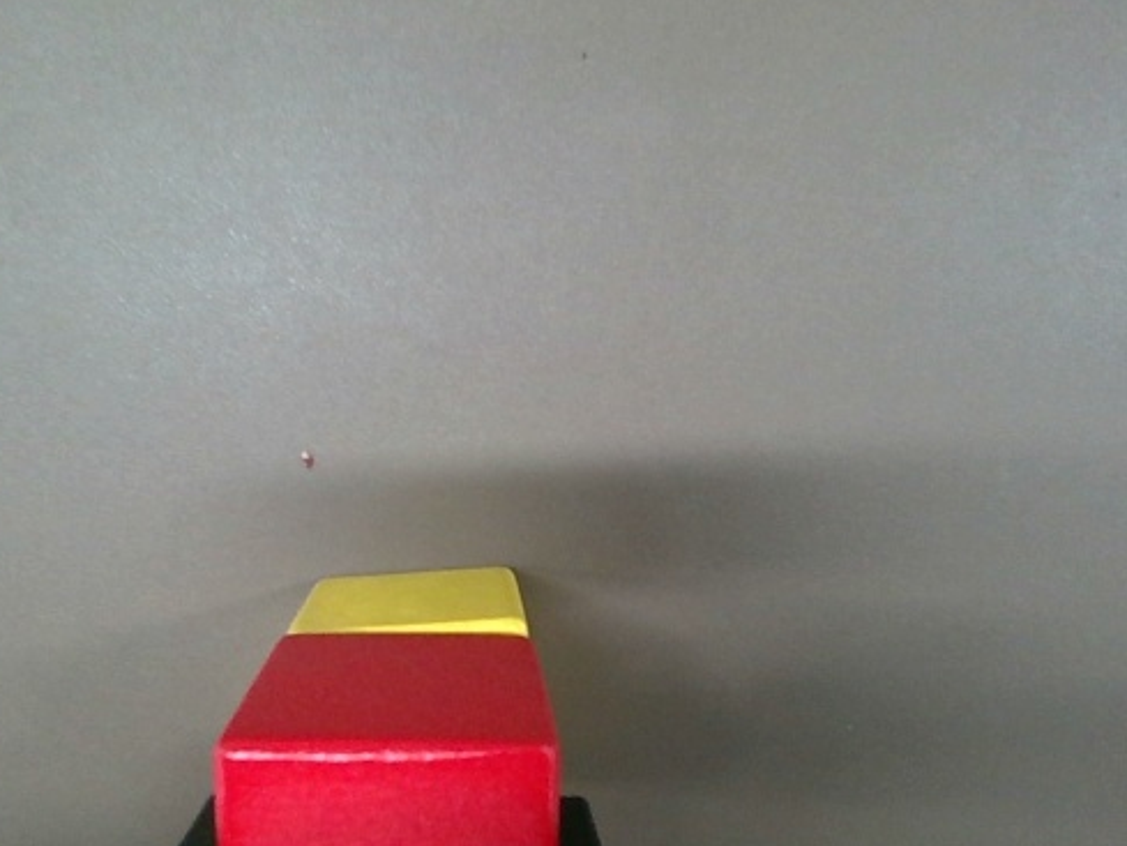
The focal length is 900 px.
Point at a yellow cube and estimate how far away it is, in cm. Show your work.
Position in the image: (411, 605)
Endpoints: (305, 600), (522, 602)
Size in the image = √((522 − 305)² + (602 − 600)²) = 217 px
Real size ≈ 4.8 cm
Distance from the camera = focal length × real size ÷ size in the image = 900 × 4.8 ÷ 217 = 19.9 cm
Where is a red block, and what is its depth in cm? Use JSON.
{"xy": [383, 831], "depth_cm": 12.9}
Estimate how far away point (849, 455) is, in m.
0.215
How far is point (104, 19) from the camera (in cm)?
19.8
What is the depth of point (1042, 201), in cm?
20.5
